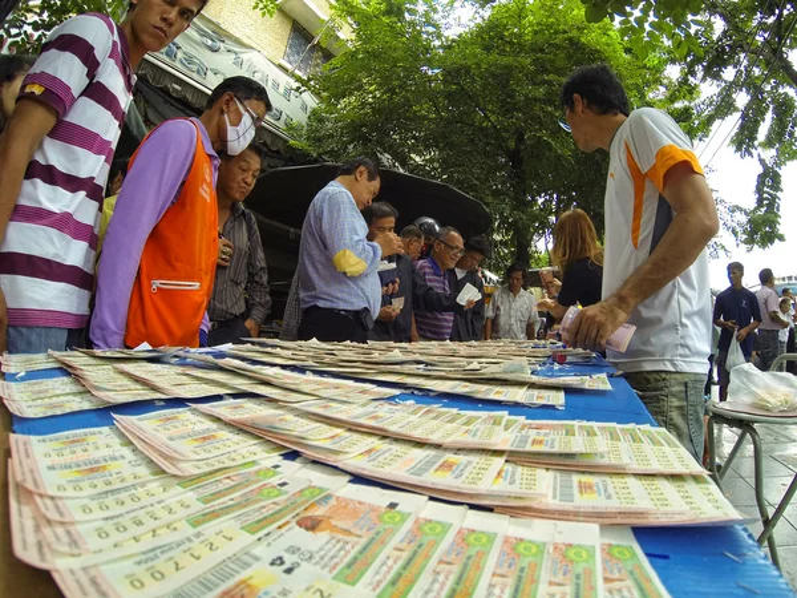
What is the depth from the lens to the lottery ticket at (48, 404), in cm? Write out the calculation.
Opposite edges: (7, 409), (104, 402)
True span across the view ≈ 14.3 cm
Span in the image = √((104 - 7)² + (409 - 402)²) = 97 px
Focal length ≈ 480 px
Depth = focal length × true span / span in the image = 480 × 14.3 / 97 = 70.8 cm
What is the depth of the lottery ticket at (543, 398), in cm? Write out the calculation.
Opposite edges: (523, 396), (565, 399)
True span across the view ≈ 9.1 cm
Span in the image = √((565 - 523)² + (399 - 396)²) = 42 px
Depth = focal length × true span / span in the image = 480 × 9.1 / 42 = 104.0 cm
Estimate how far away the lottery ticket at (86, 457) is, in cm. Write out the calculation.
Opposite edges: (16, 480), (159, 468)
True span across the view ≈ 15.0 cm
Span in the image = √((159 - 16)² + (480 - 468)²) = 144 px
Depth = focal length × true span / span in the image = 480 × 15.0 / 144 = 50.0 cm
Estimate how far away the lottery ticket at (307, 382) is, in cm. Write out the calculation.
Opposite edges: (217, 362), (396, 394)
True span across the view ≈ 38.4 cm
Span in the image = √((396 - 217)² + (394 - 362)²) = 182 px
Depth = focal length × true span / span in the image = 480 × 38.4 / 182 = 101.3 cm
